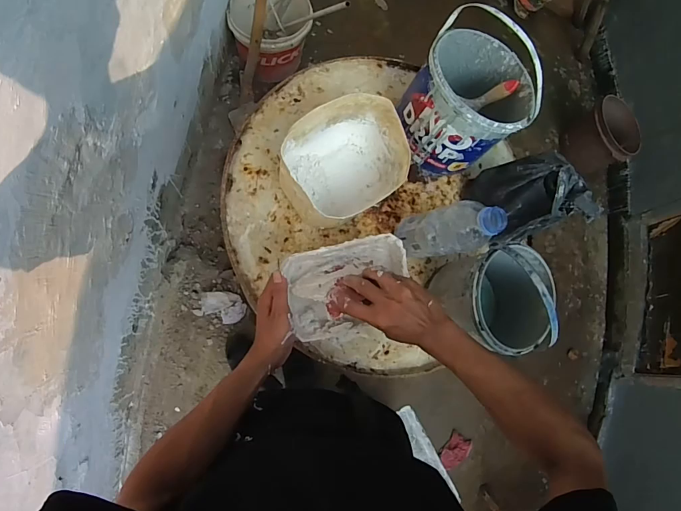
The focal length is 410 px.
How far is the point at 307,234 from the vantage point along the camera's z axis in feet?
2.112

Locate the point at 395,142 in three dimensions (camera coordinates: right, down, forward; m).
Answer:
(0.085, -0.170, 0.605)

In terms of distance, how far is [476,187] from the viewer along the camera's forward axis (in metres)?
0.673

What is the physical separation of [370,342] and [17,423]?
24.23 inches

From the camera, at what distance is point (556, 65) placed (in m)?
2.031

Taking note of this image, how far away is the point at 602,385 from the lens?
1.785 metres

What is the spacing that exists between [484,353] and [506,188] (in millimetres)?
281

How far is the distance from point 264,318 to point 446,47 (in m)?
0.523

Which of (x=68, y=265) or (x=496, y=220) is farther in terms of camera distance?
(x=68, y=265)

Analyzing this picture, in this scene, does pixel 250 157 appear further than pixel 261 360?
Yes

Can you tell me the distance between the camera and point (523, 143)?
1.861 metres

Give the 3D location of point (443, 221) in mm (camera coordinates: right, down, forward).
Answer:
(132, -42, 512)

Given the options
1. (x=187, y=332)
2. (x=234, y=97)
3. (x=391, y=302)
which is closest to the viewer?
(x=391, y=302)

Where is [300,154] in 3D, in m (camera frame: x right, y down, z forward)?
(-0.062, -0.158, 0.629)

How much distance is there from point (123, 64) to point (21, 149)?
0.337 meters

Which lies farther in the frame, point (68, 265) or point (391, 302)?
point (68, 265)

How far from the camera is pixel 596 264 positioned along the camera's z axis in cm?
182.6

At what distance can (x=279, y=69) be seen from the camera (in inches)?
59.67

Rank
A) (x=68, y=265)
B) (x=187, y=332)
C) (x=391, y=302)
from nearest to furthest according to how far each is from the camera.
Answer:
1. (x=391, y=302)
2. (x=68, y=265)
3. (x=187, y=332)

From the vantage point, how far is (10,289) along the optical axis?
449 mm

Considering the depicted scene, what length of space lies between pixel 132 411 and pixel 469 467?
55.36 inches

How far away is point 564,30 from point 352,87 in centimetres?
232.1

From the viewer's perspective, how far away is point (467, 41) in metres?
0.581
